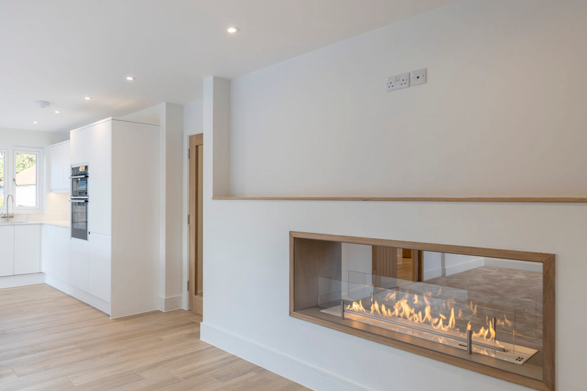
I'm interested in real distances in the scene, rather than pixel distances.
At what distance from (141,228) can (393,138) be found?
3.12m

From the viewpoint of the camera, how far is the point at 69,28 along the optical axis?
2.62 metres

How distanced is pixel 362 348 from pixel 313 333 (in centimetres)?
39

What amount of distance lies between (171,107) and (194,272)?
197 centimetres

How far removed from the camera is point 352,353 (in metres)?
2.78

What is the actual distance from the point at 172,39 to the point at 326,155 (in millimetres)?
1425

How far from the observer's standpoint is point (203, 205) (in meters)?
4.10

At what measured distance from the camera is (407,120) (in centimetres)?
282

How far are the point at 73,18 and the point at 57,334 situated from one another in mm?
2965

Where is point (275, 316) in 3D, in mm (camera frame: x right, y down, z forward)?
(-163, 951, 3263)

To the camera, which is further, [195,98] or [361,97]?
[195,98]

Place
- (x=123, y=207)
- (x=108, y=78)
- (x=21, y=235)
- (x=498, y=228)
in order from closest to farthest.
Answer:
(x=498, y=228) < (x=108, y=78) < (x=123, y=207) < (x=21, y=235)

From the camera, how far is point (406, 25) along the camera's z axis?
282 centimetres

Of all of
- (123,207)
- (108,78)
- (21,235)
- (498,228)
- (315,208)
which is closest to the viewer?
(498,228)

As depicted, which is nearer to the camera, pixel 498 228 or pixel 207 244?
pixel 498 228

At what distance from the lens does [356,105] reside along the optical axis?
3060 mm

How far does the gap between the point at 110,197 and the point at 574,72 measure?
13.4ft

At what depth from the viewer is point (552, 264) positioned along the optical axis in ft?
6.87

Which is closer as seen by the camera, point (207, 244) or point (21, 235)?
point (207, 244)

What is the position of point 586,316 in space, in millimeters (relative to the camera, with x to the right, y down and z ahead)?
(1257, 535, 2037)

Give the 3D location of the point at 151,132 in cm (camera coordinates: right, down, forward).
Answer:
(-173, -76, 480)

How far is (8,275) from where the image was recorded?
18.1 ft

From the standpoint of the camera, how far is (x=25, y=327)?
3896 millimetres
